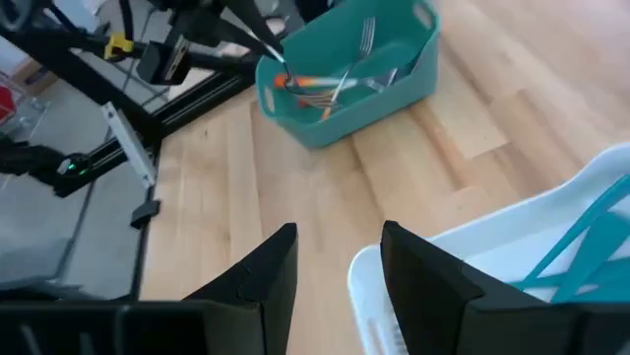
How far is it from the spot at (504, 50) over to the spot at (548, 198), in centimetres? ~19.6 centimetres
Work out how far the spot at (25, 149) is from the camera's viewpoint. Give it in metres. ~0.580 metres
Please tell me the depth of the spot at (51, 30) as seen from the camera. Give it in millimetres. ~430 millimetres
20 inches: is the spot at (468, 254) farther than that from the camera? No
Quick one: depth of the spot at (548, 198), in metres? ~0.231 metres
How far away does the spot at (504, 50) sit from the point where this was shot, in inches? ~13.6 inches
